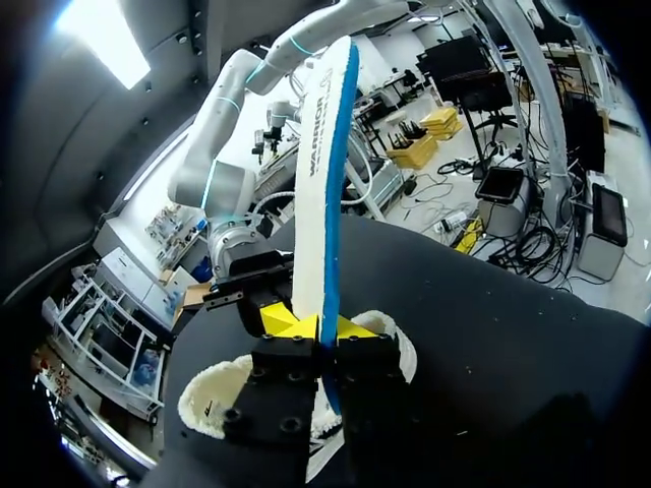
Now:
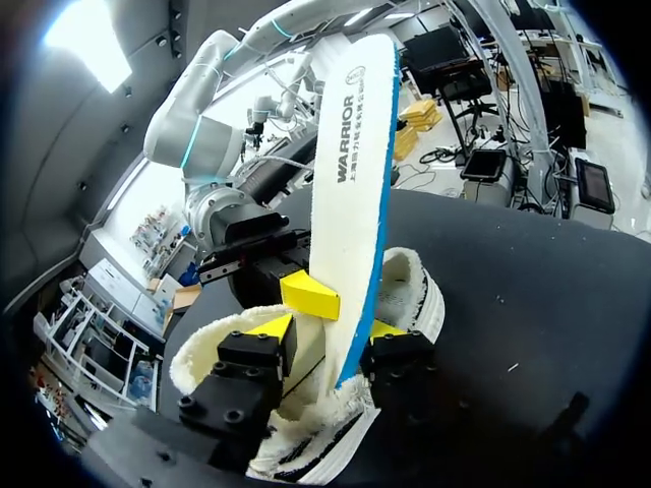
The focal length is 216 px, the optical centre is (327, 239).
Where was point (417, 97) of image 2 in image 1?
[439, 103]
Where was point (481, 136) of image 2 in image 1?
[500, 153]
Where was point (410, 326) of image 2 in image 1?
hidden
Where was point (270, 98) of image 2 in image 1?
[288, 103]
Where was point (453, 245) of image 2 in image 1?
[440, 303]
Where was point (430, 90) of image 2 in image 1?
[452, 98]
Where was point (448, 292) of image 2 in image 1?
[422, 350]
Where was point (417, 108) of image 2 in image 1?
[438, 116]
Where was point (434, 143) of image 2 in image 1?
[453, 154]
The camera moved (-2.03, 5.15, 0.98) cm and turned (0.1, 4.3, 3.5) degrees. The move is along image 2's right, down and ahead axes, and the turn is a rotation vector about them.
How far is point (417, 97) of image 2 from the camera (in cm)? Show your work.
Same point in image 1: (439, 103)
Lens distortion: too large to triangulate
Estimated depth ~ 305.4 cm
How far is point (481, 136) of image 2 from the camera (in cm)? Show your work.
Same point in image 1: (500, 153)
Lens distortion: too large to triangulate
Estimated depth ~ 86.6 cm
